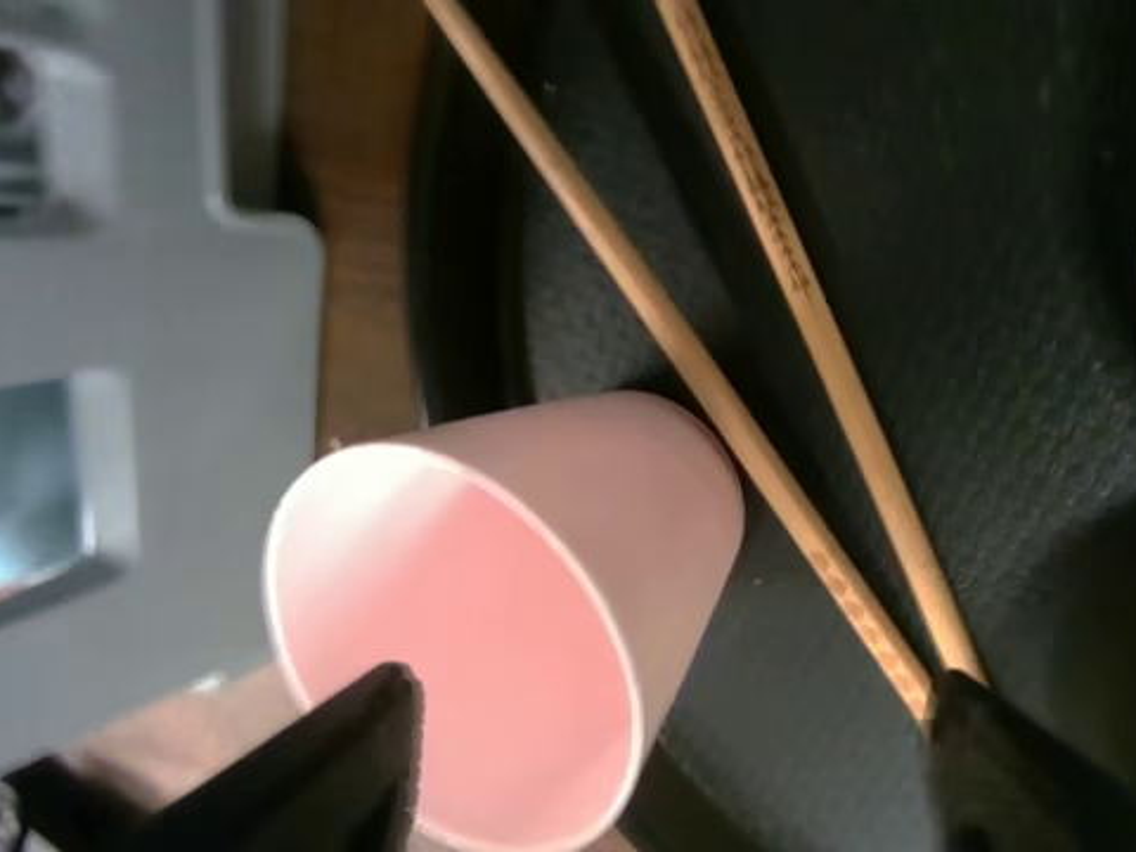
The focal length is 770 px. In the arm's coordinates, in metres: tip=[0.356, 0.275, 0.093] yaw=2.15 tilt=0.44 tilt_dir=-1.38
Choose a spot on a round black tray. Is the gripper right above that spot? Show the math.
Round black tray: pixel (962, 119)
Going straight down, the gripper lands at: (831, 476)
Error right in the image ≈ 0.022 m
Error up in the image ≈ 0.077 m
Image right, in the arm's axes = (cos(yaw), sin(yaw)) = (cos(2.15), sin(2.15)) = (-0.547, 0.837)
Image up, in the arm's axes = (-sin(yaw), cos(yaw)) = (-0.837, -0.547)
Move = error right × image right + error up × image up = 0.022 × (-0.547, 0.837) + 0.077 × (-0.837, -0.547) = (-0.076, -0.024) m
Goal = tip + move = (0.356, 0.275) + (-0.076, -0.024) = (0.280, 0.251) m
Length of the move = √((-0.076)² + (-0.024)²) = 0.080 m
Lined up (within 0.02 m)? 0.080 ≥ 0.02, so no
